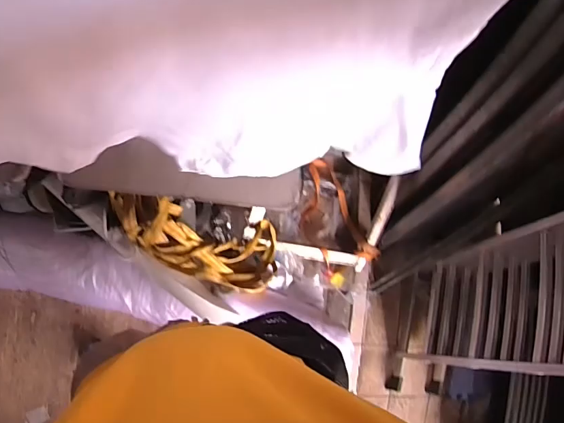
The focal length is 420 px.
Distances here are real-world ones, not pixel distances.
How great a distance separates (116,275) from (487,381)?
1.75m

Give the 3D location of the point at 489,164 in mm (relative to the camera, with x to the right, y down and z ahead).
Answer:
(539, -122, 973)

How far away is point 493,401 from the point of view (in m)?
1.70

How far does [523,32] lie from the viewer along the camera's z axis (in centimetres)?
78.0

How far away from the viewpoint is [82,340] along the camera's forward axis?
1.26 meters

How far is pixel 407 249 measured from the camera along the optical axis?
1659 millimetres

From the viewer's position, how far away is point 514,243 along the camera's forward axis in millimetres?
1280

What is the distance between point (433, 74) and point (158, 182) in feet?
1.49

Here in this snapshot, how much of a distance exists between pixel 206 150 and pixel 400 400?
1.53 meters

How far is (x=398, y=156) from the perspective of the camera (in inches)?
18.81

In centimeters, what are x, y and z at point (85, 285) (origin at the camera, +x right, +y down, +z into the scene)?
(-58.7, 22.3, 114.6)

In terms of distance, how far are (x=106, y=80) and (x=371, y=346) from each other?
1547mm

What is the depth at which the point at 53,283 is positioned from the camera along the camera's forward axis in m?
1.13

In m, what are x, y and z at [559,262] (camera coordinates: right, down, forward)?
(0.778, 0.119, 0.959)

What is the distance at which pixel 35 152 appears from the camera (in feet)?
1.32

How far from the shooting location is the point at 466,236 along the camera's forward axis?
1448mm
